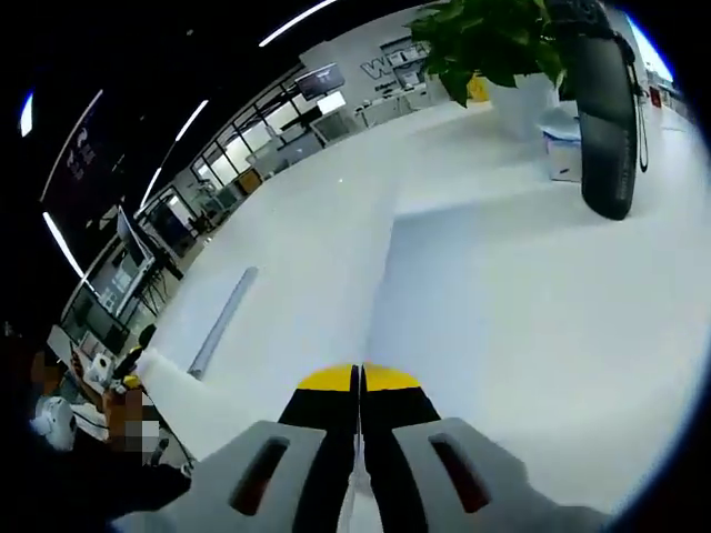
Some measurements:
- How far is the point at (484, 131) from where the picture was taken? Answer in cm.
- 39.1 centimeters
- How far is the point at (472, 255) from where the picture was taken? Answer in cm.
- 19.8 centimeters
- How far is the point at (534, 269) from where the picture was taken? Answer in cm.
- 15.2 centimeters
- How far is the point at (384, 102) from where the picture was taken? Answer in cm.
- 217.5 centimeters
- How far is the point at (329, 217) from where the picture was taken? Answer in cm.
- 41.2 centimeters
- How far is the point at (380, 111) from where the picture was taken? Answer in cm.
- 225.2 centimeters
